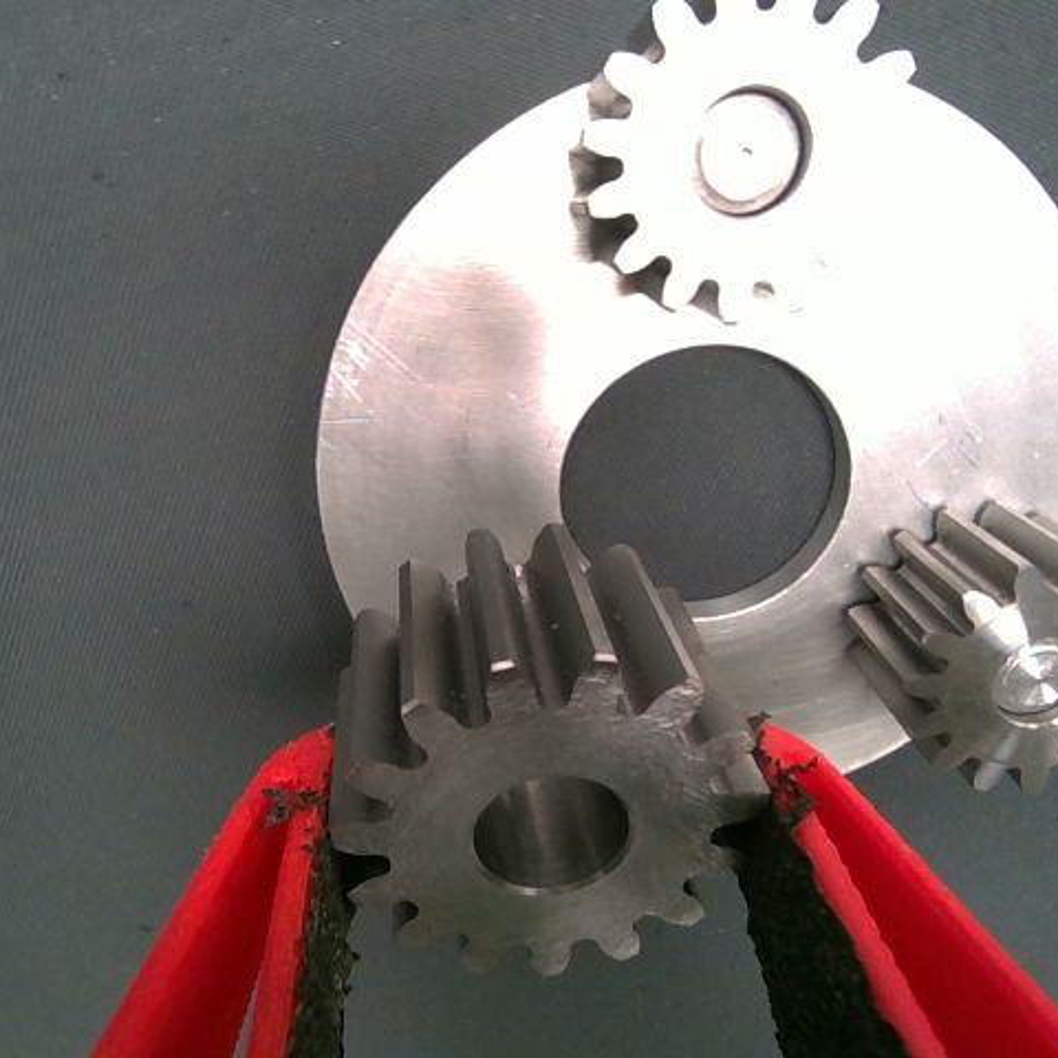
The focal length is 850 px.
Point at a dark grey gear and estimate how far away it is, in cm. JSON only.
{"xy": [547, 761], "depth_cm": 7.7}
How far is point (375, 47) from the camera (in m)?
0.132
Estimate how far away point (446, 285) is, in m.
0.137
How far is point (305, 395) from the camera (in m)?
0.152
